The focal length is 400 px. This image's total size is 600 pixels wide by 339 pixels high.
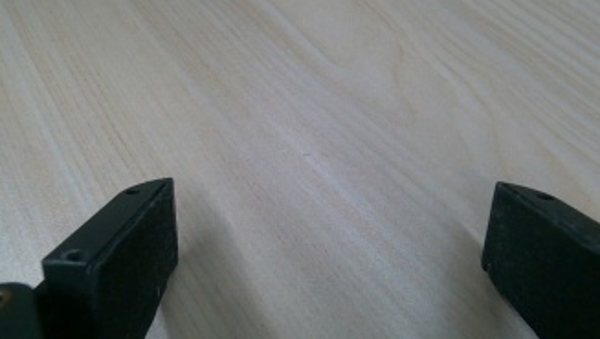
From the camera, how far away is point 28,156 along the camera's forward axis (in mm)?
118

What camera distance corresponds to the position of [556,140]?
12.3 cm

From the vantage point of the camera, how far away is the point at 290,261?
103mm

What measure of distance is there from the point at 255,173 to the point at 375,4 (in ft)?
0.276

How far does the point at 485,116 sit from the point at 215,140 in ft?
0.278

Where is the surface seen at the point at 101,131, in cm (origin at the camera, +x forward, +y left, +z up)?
(12.3, 6.2, 1.2)

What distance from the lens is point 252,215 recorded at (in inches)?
4.30

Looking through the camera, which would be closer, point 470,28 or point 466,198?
point 466,198

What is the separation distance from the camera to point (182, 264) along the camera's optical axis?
10.3 centimetres

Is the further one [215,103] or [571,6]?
[571,6]

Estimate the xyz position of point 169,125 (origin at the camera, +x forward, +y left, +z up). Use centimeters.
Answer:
(12.4, 4.1, 1.4)

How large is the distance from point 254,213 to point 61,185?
0.187 feet

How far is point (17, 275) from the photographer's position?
0.330 feet

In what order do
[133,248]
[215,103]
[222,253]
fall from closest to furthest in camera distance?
[133,248] < [222,253] < [215,103]

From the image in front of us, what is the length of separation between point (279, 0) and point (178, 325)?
11.9 cm

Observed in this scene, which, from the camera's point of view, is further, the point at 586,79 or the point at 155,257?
the point at 586,79

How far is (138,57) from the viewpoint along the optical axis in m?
0.138

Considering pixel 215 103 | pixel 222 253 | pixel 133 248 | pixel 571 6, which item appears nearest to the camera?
pixel 133 248

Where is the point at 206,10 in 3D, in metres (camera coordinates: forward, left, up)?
(0.150, 0.035, 0.060)

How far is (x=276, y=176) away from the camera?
0.378ft

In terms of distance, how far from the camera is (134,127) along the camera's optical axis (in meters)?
0.123

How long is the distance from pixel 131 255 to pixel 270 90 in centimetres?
7.7
